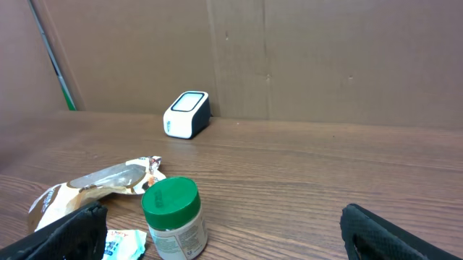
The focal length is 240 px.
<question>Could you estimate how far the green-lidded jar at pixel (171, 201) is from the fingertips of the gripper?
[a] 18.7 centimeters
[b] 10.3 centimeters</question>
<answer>[a] 18.7 centimeters</answer>
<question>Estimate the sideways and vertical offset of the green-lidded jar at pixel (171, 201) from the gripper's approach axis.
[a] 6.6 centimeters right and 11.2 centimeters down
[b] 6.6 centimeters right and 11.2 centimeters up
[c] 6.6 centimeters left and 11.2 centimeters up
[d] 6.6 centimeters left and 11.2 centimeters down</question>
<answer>[d] 6.6 centimeters left and 11.2 centimeters down</answer>
